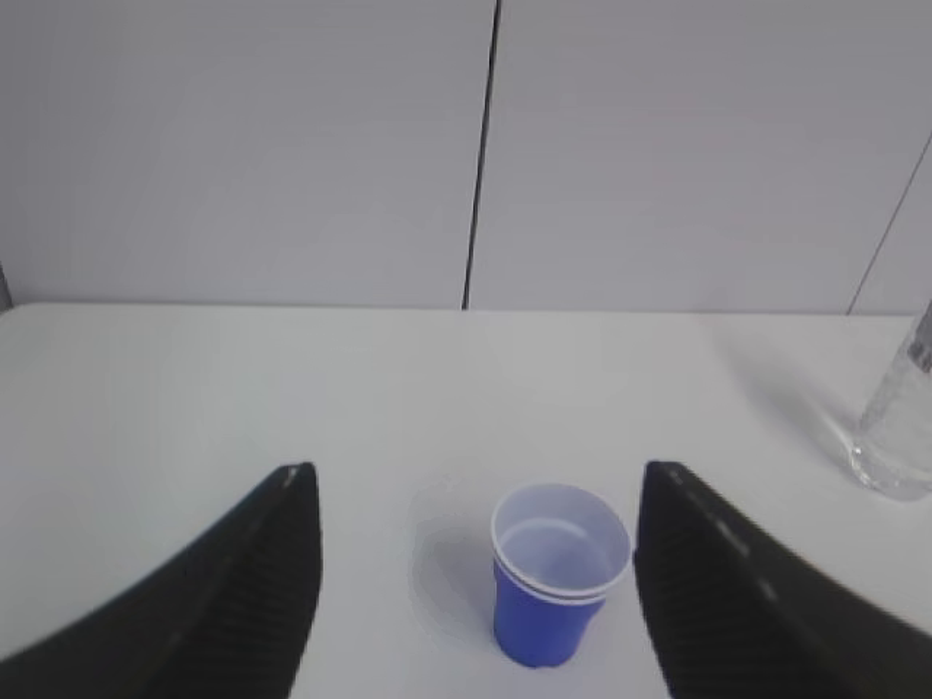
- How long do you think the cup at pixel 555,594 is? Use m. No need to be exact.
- Roughly 0.09 m
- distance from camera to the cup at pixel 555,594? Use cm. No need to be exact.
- Roughly 34 cm
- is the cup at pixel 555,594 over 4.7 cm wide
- Yes
